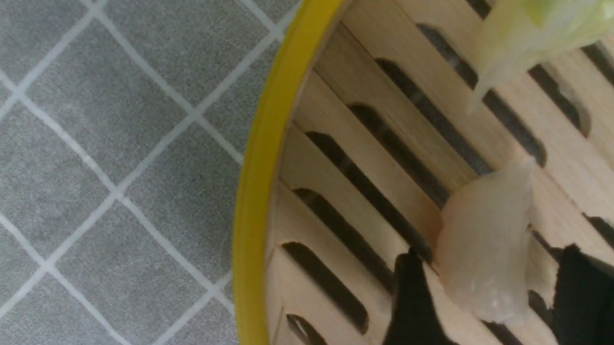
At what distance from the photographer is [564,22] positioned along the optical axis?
0.112m

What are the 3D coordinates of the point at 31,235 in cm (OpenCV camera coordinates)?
(-9.8, 2.2, 15.9)

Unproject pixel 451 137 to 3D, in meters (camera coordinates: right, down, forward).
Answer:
(0.041, -0.010, 0.125)

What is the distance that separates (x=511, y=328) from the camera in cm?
12.8

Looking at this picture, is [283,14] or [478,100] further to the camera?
[283,14]

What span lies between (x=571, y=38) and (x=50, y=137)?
16.3 cm

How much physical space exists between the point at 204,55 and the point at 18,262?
100 millimetres

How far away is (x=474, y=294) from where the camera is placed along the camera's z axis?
11.7 centimetres

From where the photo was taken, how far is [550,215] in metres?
0.124

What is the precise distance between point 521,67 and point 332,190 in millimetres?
61

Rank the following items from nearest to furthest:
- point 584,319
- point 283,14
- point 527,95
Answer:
point 584,319
point 527,95
point 283,14

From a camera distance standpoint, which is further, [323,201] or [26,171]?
[26,171]

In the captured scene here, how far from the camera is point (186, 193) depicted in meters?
0.153

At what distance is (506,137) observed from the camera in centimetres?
12.3

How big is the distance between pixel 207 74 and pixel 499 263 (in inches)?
4.18

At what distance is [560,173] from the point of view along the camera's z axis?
0.402 ft

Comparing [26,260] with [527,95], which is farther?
[26,260]

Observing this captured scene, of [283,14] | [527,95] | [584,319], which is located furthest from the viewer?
[283,14]

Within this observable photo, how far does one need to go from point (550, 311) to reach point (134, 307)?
0.446 feet

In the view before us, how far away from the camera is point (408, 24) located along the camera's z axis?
0.123m

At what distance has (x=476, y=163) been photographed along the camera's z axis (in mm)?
125

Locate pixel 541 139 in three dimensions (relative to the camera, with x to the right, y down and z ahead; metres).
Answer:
(0.065, -0.009, 0.122)

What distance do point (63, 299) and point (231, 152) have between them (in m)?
0.082
